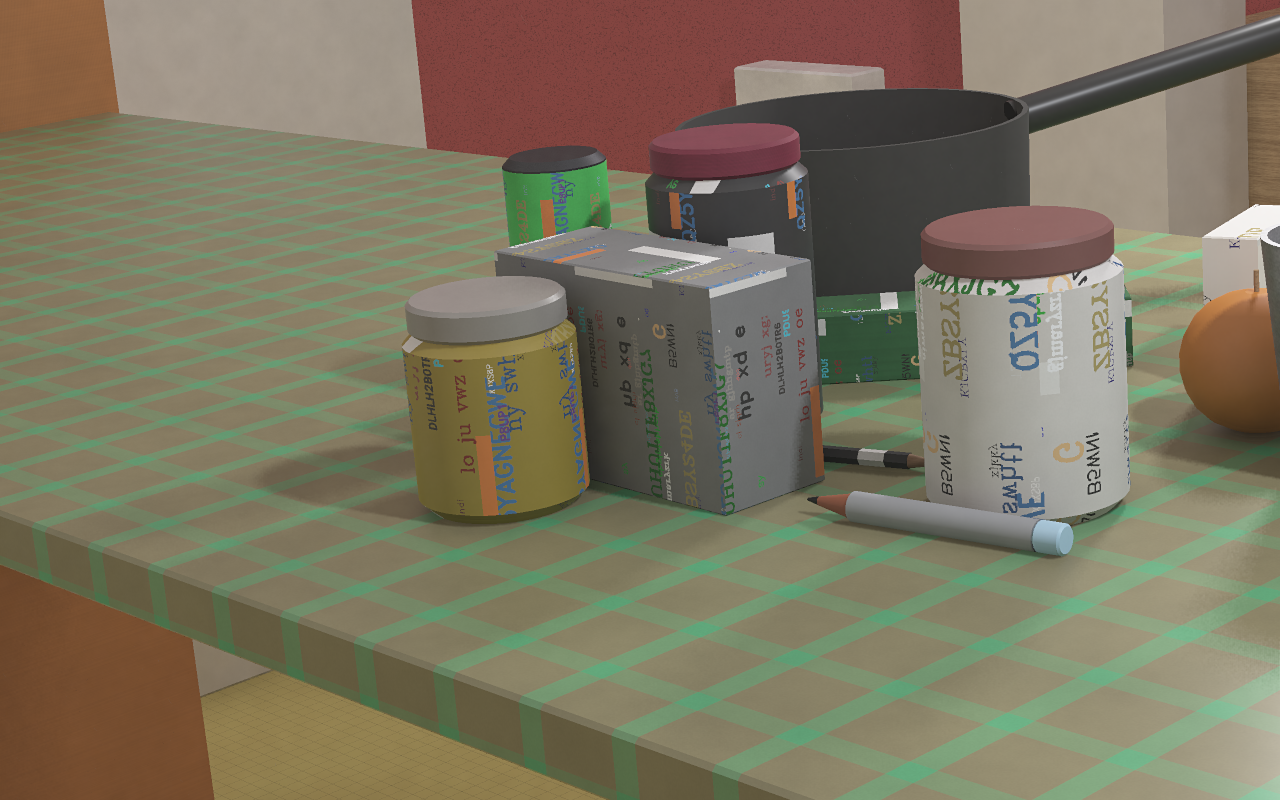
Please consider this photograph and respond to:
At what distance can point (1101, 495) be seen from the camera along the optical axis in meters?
1.06

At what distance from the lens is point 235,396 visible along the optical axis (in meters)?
1.39

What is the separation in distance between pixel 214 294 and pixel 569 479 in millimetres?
578

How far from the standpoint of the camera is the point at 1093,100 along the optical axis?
1.44 meters

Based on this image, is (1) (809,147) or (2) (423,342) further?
(1) (809,147)

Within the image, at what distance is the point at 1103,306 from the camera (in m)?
1.04

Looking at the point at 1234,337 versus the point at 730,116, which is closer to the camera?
the point at 1234,337

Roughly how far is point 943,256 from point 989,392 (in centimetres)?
6.0

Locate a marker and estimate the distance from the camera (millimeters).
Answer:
(951, 521), 1052 millimeters

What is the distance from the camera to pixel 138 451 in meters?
1.29

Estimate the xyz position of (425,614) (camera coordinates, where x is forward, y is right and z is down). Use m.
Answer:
(1.023, -0.088, 0.088)

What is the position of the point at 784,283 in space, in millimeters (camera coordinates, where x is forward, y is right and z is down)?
(1115, 64, -52)

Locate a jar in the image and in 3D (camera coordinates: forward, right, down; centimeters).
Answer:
(1023,363), at (103.7, 15.9, -1.5)

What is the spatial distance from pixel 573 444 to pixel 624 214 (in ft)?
2.21

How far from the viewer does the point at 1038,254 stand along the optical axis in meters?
1.03

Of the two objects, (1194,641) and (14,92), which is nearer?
(1194,641)

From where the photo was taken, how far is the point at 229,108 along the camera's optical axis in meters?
2.95

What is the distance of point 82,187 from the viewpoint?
2.09 m

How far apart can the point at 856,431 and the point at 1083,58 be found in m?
2.37
